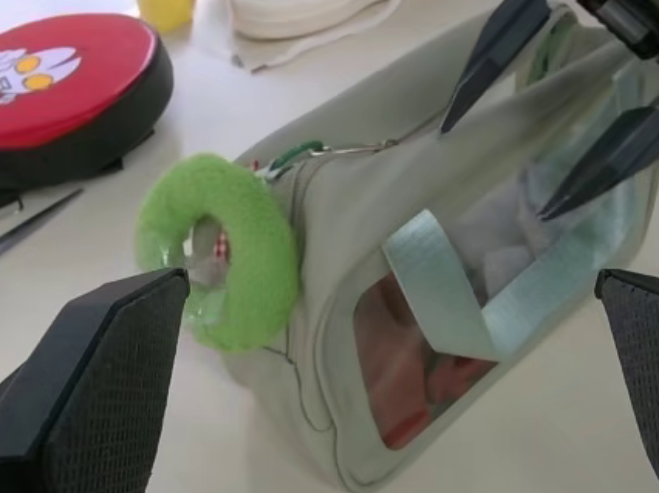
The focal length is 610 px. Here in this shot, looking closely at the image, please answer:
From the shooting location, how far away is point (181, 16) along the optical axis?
2.116 ft

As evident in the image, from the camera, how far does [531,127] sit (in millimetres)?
224

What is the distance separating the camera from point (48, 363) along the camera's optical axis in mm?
67

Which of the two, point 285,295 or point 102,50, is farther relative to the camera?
point 102,50

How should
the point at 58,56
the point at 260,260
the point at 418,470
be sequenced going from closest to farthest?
the point at 260,260 → the point at 418,470 → the point at 58,56

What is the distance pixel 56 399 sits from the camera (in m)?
0.062

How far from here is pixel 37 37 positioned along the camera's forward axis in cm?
51.1

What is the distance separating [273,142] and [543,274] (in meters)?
0.150

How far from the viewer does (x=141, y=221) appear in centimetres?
22.4

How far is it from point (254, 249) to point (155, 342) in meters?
0.119

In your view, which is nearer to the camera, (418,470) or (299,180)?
(299,180)

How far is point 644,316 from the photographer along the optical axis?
8.7cm

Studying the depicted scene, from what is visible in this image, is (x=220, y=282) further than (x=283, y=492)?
No

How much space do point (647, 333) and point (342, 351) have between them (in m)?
0.142

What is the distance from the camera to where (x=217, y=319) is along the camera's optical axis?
0.684 feet

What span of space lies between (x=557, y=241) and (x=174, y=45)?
0.464m

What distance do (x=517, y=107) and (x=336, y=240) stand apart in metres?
0.086

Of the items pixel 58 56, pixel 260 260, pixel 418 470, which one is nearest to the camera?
pixel 260 260

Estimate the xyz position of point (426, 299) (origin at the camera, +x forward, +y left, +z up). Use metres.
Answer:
(0.224, -0.035, -0.019)

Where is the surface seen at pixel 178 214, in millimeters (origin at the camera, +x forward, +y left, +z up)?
(219, 54, 12)

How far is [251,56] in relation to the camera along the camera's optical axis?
0.579 metres

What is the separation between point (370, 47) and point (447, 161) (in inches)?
15.43

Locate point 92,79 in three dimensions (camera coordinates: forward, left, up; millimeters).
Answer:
(455, 176, 124)
